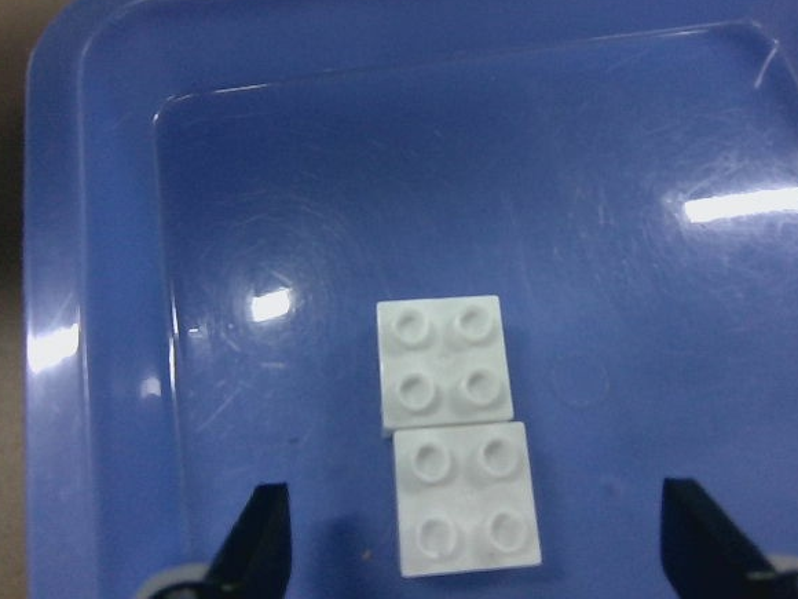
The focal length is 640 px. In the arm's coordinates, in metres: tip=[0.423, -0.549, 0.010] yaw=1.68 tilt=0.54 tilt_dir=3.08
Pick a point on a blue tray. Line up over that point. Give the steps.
Blue tray: pixel (347, 130)
Going straight down, the gripper lands at: (472, 499)
Offset right in the image ~ -0.035 m
Offset up in the image ~ 0.112 m
Image right, in the arm's axes = (cos(yaw), sin(yaw)) = (cos(1.68), sin(1.68)) = (-0.109, 0.994)
Image up, in the arm's axes = (-sin(yaw), cos(yaw)) = (-0.994, -0.109)
Move = offset right * image right + offset up * image up = -0.035 * (-0.109, 0.994) + 0.112 * (-0.994, -0.109) = (-0.108, -0.047) m
Goal = tip + move = (0.423, -0.549) + (-0.108, -0.047) = (0.315, -0.596) m
Distance to move = sqrt((-0.108)**2 + (-0.047)**2) = 0.118 m
Lined up already (within 0.02 m)? 0.118 >= 0.02, so no
